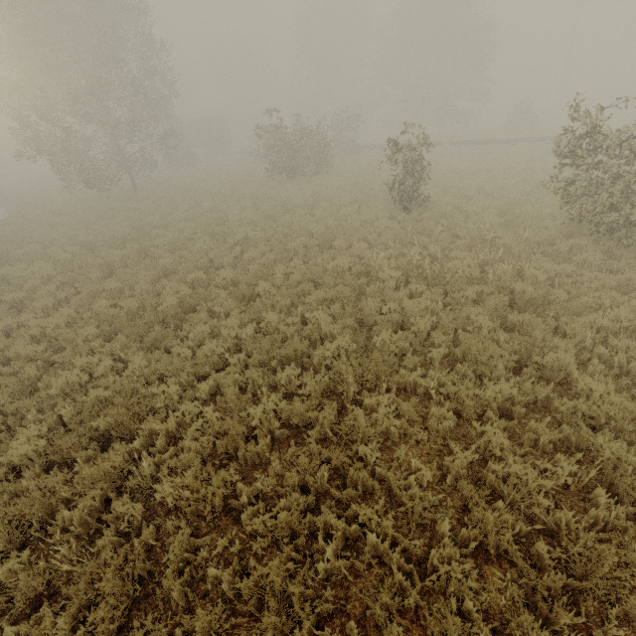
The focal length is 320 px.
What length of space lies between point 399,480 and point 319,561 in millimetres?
1423

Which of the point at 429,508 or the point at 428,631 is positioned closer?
the point at 428,631

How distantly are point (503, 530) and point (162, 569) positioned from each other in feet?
12.9

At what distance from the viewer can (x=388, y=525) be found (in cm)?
369

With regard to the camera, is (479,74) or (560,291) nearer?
(560,291)

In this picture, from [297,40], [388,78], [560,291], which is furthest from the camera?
[297,40]

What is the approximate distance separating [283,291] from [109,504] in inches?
232

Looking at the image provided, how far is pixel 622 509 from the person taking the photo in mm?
3654

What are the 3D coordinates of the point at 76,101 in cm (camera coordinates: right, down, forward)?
(-1577, -1408, 2072)

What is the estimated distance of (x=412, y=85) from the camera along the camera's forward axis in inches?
1324

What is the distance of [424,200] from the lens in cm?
1340

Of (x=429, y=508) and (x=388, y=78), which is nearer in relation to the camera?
(x=429, y=508)

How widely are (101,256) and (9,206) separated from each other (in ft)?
76.3

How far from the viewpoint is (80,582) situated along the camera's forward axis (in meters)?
3.40

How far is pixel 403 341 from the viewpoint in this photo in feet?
21.4

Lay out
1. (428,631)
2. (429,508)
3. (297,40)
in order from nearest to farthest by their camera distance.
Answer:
(428,631)
(429,508)
(297,40)

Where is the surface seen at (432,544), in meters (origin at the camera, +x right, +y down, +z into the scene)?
(1.38, 2.72, 3.82)

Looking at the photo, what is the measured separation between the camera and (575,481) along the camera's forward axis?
4.04 meters
